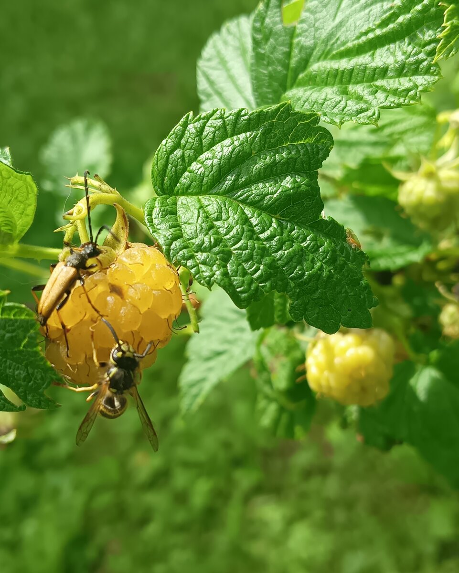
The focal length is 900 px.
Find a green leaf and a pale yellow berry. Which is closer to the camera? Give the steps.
Green leaf: at (257, 214), depth ≈ 12.4 cm
Pale yellow berry: at (352, 366), depth ≈ 15.1 cm
Depths: 12.4 < 15.1
Answer: green leaf
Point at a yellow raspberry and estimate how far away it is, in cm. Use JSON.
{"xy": [122, 306], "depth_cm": 11.7}
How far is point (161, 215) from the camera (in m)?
0.123
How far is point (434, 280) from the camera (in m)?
0.180
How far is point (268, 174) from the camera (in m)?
0.125
